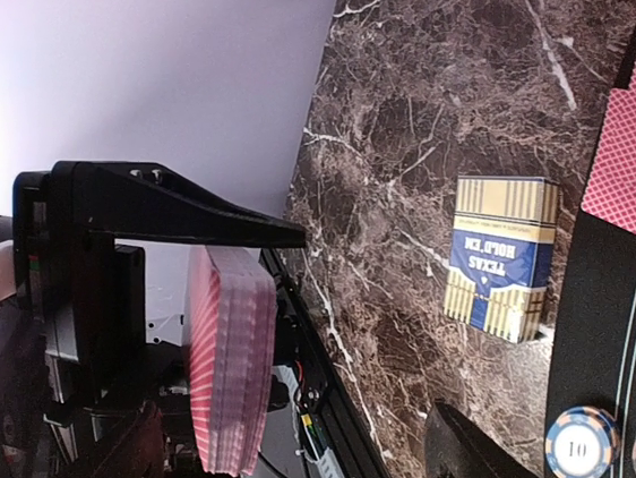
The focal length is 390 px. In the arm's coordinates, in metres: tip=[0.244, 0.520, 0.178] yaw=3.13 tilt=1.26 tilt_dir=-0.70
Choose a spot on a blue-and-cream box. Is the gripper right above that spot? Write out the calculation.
Blue-and-cream box: at (505, 216)
Spot straight below the gripper: (294, 428)
Offset right in the image: about -0.035 m (measured parallel to the ground, though from here the point appears right of the landing spot)
Offset up in the image: about 0.079 m
Image right, in the arm's axes = (cos(yaw), sin(yaw)) = (cos(3.13), sin(3.13)) = (-1.000, 0.012)
Image up, in the arm's axes = (-sin(yaw), cos(yaw)) = (-0.012, -1.000)
Move = offset right * image right + offset up * image up = -0.035 * (-1.000, 0.012) + 0.079 * (-0.012, -1.000) = (0.034, -0.079) m
New position = tip + move = (0.244, 0.520) + (0.034, -0.079) = (0.278, 0.441) m
Length of the move = sqrt(0.034^2 + (-0.079)^2) = 0.086 m
Lined up (within 0.02 m)? 0.086 >= 0.02, so no
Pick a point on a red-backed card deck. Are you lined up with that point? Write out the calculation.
Red-backed card deck: at (626, 185)
Spot straight below the gripper: (294, 428)
Offset right in the image: about 0.038 m
Offset up in the image: about 0.077 m
Image right, in the arm's axes = (cos(yaw), sin(yaw)) = (cos(3.13), sin(3.13)) = (-1.000, 0.012)
Image up, in the arm's axes = (-sin(yaw), cos(yaw)) = (-0.012, -1.000)
Move = offset right * image right + offset up * image up = 0.038 * (-1.000, 0.012) + 0.077 * (-0.012, -1.000) = (-0.039, -0.077) m
New position = tip + move = (0.244, 0.520) + (-0.039, -0.077) = (0.205, 0.443) m
Length of the move = sqrt((-0.039)^2 + (-0.077)^2) = 0.086 m
Lined up (within 0.02 m)? 0.086 >= 0.02, so no
